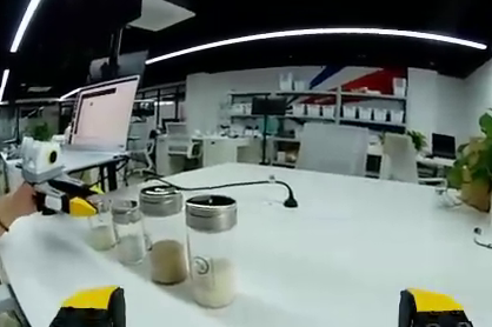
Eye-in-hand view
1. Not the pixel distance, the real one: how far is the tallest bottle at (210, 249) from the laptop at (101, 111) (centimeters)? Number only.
73.3
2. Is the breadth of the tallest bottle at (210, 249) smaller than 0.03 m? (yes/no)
no
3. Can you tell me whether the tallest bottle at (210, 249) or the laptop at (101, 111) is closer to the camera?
tallest bottle
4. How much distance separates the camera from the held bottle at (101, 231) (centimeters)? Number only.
34.5
